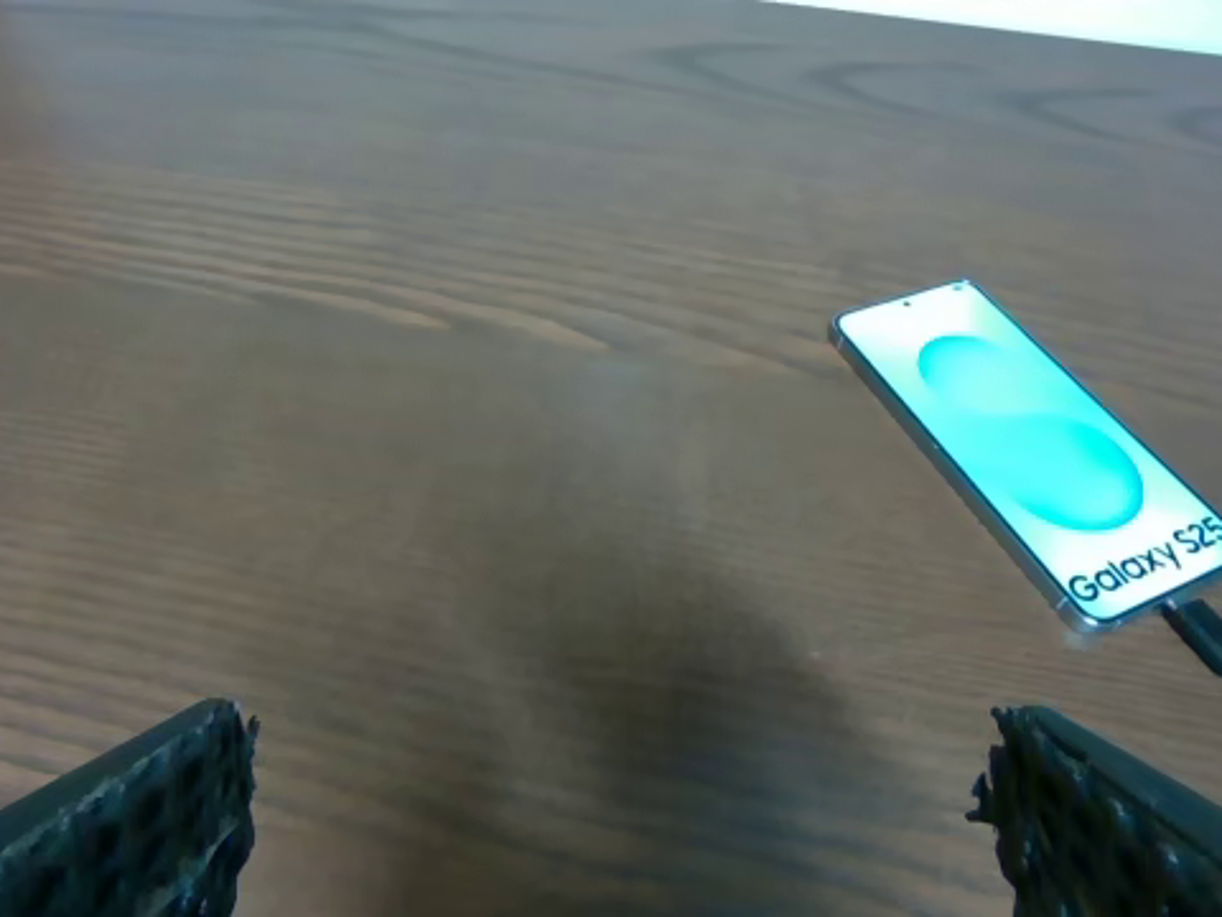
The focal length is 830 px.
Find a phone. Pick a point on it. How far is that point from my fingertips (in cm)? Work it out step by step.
Where the fingertips would meet: pixel (612, 752), depth ≈ 9.5 cm
Phone: pixel (1108, 531), depth ≈ 26.0 cm
Ahead = object depth − fingertip depth = 26.0 − 9.5 = 16.5 cm
Right of the fingertips ≈ 15.5 cm
Down from the fingertips ≈ -1.1 cm
Distance = √(ahead² + right² + down²) = √(16.5² + 15.5² + (-1.1)²) = 22.7 cm
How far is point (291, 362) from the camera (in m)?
0.297
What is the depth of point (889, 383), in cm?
29.9
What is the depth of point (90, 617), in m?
0.229
